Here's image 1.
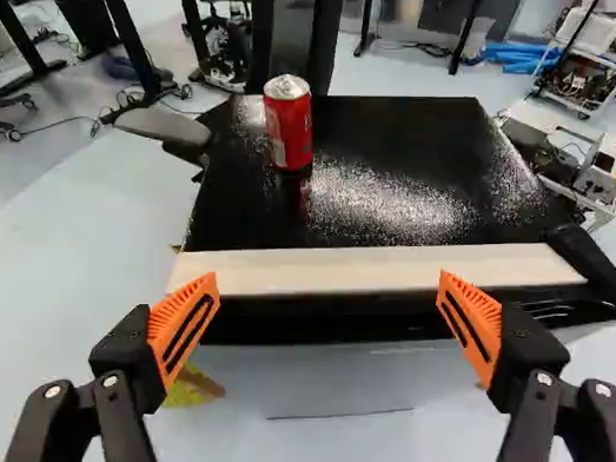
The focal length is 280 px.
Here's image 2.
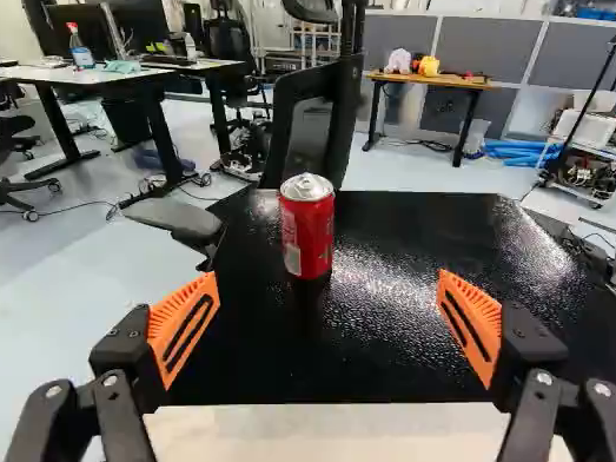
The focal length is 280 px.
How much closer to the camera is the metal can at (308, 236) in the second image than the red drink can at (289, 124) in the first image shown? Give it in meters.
0.051
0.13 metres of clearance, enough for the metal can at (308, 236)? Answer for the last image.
yes
